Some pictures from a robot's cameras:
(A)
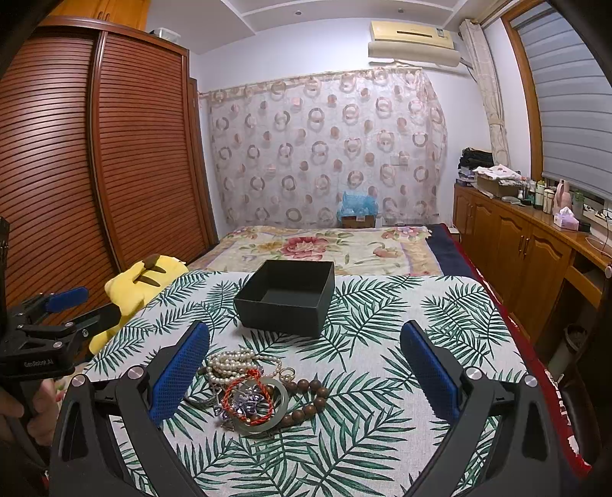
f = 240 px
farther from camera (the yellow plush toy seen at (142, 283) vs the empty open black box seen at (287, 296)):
The yellow plush toy.
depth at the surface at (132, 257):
854 millimeters.
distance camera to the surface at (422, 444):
154 millimeters.
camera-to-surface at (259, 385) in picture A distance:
231 millimeters.
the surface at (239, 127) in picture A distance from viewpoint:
1988 millimeters.
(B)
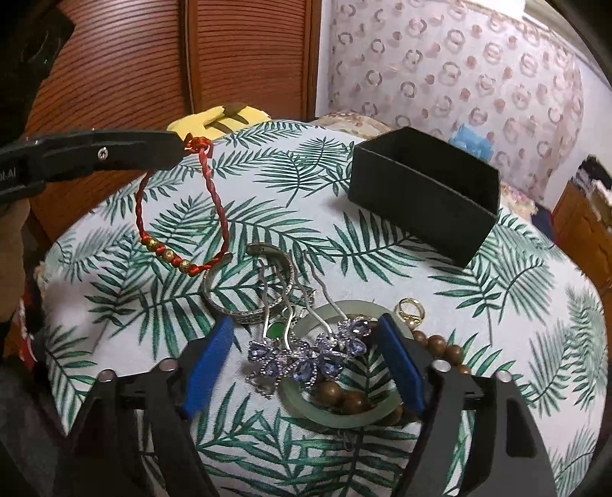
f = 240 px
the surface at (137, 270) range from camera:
159 millimeters.
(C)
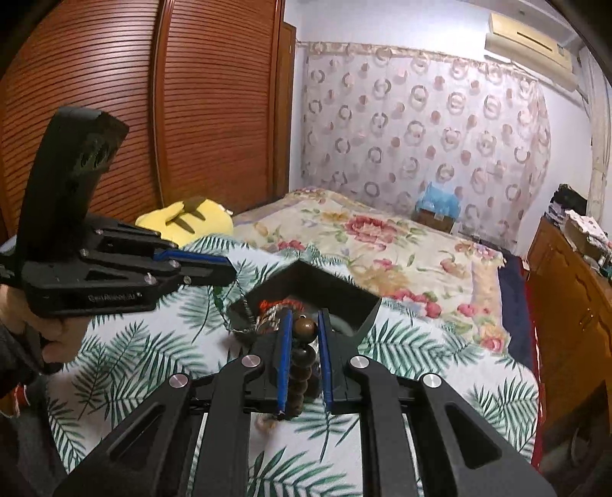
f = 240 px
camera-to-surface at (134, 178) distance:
701 millimeters.
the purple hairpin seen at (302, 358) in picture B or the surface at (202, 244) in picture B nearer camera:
The purple hairpin seen at (302, 358) in picture B.
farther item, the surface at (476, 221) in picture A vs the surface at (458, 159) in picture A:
The surface at (458, 159) in picture A.
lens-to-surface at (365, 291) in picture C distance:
271 millimeters.
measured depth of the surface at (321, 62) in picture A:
1637 millimeters.
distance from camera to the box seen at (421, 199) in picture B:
162 millimeters.
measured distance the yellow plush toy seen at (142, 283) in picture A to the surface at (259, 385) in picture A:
670 millimeters.
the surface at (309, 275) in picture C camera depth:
317 millimeters.
